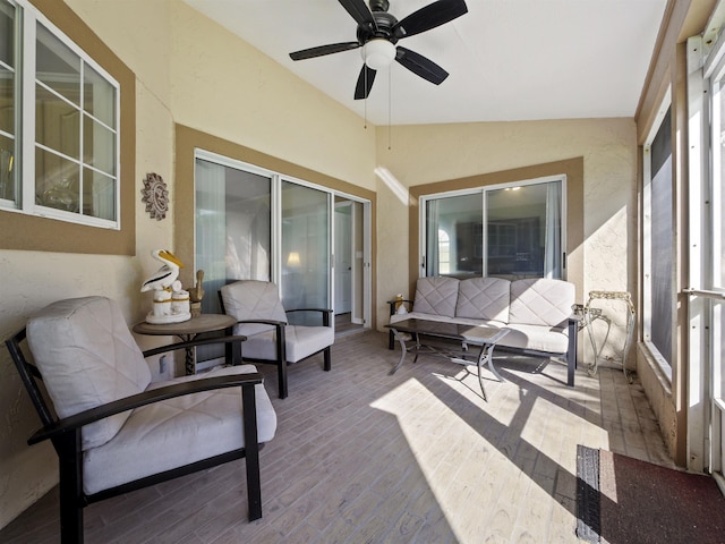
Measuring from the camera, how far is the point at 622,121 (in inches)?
128

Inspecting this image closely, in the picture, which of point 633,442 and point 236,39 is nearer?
point 633,442

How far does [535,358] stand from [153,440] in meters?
3.83

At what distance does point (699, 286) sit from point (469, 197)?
3.01 meters

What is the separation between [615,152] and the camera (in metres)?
3.29

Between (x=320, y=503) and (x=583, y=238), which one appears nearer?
(x=320, y=503)

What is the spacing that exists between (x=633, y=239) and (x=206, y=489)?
4.30 metres

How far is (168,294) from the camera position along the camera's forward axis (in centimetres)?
215

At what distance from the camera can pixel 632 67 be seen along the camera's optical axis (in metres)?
2.46

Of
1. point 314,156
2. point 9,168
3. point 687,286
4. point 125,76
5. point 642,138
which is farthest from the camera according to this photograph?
point 314,156

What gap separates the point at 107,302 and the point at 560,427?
2.90 metres

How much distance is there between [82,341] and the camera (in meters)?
1.18

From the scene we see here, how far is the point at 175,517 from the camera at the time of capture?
54.0 inches

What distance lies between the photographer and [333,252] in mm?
4465

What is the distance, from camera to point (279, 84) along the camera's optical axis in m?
3.57

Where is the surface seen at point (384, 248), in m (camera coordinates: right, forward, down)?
(0.38, 5.12, -0.40)

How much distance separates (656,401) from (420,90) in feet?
12.1

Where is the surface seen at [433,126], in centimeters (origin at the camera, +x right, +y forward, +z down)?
(109, 460, -224)

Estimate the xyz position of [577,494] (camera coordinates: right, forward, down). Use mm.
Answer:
(1066, 1485, 1105)

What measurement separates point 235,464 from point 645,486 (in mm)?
2223

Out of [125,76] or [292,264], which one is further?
[292,264]

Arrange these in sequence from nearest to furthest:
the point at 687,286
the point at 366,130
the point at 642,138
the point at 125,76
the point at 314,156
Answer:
the point at 687,286 → the point at 125,76 → the point at 642,138 → the point at 314,156 → the point at 366,130

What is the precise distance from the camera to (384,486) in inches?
61.1
